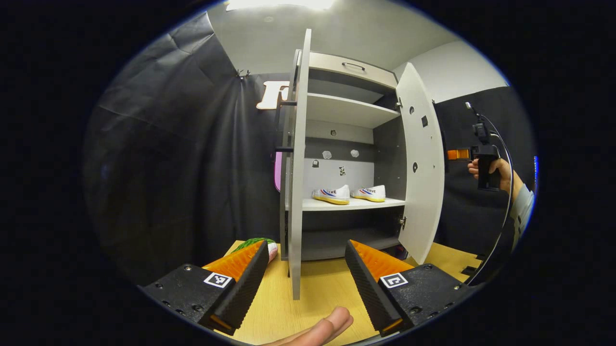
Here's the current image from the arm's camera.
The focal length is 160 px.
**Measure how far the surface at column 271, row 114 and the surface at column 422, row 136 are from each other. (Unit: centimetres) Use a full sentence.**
From the surface at column 271, row 114 to the surface at column 422, row 136 it is 86.9 centimetres.

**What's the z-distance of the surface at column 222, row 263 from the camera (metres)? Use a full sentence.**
Relative to the camera, the surface at column 222, row 263 sits at a depth of 0.084 metres.

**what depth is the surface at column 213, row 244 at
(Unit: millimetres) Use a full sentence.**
In this image, the depth of the surface at column 213, row 244 is roughly 661 millimetres.

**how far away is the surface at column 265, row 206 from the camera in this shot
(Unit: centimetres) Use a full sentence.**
From where the picture was taken, the surface at column 265, row 206 is about 91.3 centimetres away.

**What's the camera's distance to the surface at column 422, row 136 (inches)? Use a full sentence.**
The depth of the surface at column 422, row 136 is 17.2 inches.

